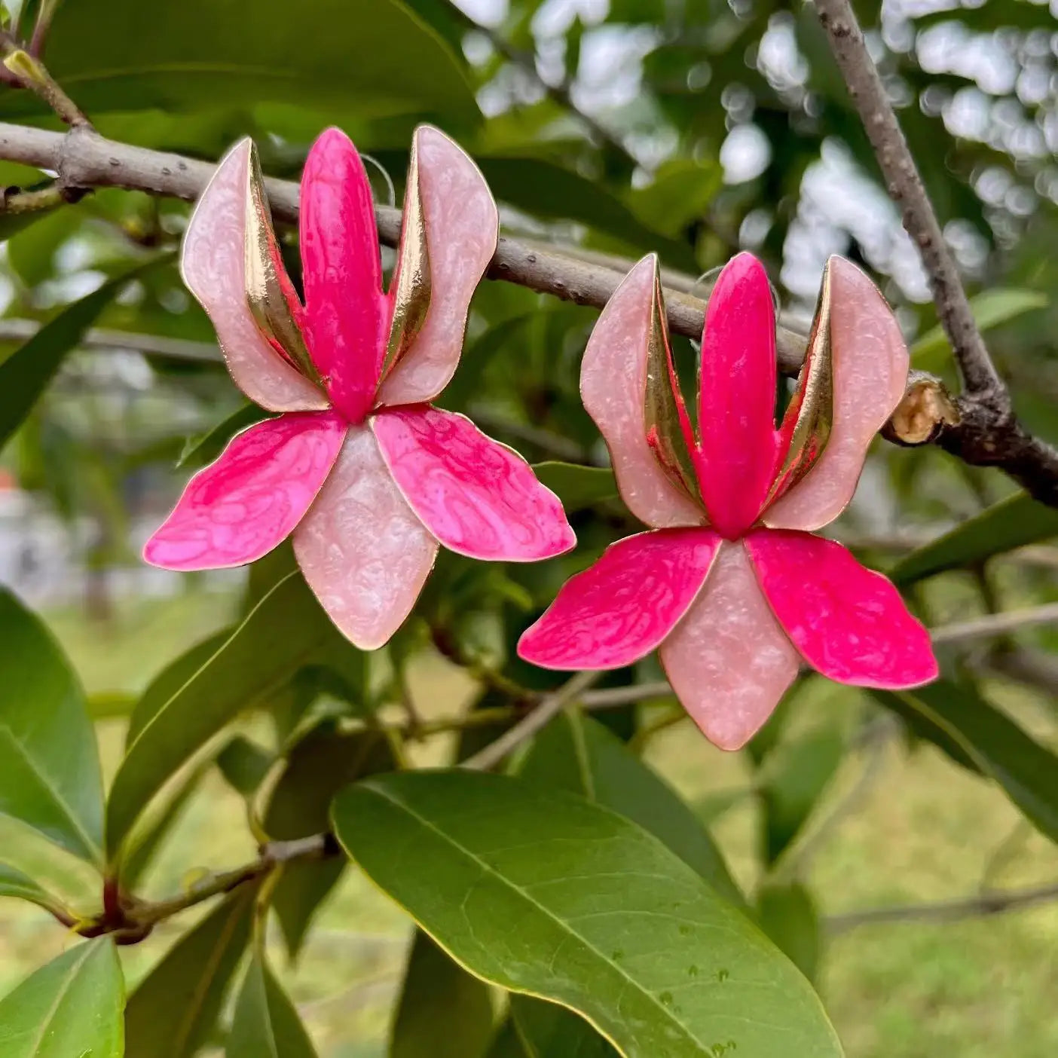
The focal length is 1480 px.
- width (the gold metallic petal edge @ (272, 279)): 4 mm.
- width (the hot pink petal @ (342, 274)): 8 mm.
- the pink flower earring @ (351, 388) longest dimension: 52 mm.
- dist the hot pink petal @ (342, 274) to the green leaf @ (219, 696): 61 mm.
- the gold metallic petal edge @ (272, 279) span: 24 mm.
- Euclidean the pink flower earring @ (351, 388)–the gold metallic petal edge @ (272, 279): 13 mm.
